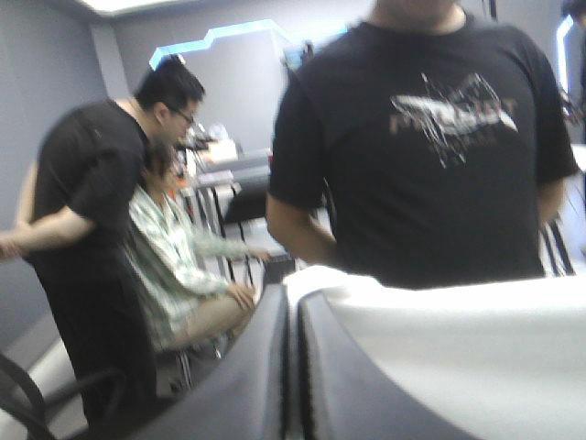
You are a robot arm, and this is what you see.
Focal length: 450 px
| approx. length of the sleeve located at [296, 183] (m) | 0.171 |
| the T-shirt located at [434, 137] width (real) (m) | 0.464 |
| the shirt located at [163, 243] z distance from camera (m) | 1.388 |
